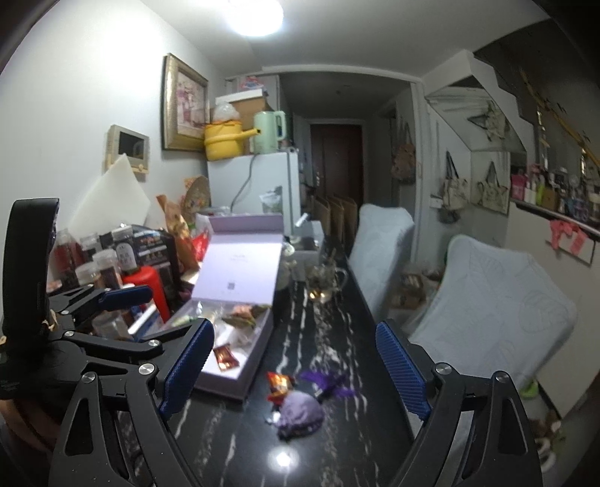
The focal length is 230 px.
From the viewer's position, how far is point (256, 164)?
115.3cm

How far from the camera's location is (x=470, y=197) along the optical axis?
173.2 centimetres

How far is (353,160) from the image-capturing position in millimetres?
3692

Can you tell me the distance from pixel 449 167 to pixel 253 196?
1764 millimetres

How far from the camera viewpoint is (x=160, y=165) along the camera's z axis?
0.830m

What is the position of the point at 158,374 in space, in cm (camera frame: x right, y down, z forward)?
(-5.1, 4.4, 6.6)

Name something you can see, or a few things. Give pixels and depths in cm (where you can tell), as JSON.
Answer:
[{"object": "red snack packet", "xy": [278, 384], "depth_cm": 33.8}, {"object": "purple feathery tuft", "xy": [328, 380], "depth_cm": 36.1}, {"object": "lilac gift box", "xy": [240, 378], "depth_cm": 32.9}, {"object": "glass mug", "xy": [324, 279]}, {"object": "small purple pouch", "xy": [300, 410], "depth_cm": 28.1}]

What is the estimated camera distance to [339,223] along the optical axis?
128.0 centimetres

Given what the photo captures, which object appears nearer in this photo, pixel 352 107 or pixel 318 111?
pixel 352 107

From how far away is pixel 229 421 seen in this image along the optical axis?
29.1cm

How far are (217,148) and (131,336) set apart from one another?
3.410ft

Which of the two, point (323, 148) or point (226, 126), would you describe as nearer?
point (226, 126)

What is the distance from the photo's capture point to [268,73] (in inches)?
57.82

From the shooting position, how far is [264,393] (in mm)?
349

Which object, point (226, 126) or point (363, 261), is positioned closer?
point (363, 261)

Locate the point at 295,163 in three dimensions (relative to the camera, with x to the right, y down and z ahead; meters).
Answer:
(0.000, -0.491, 1.156)

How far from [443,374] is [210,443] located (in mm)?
349

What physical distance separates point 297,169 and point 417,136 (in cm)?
127.0
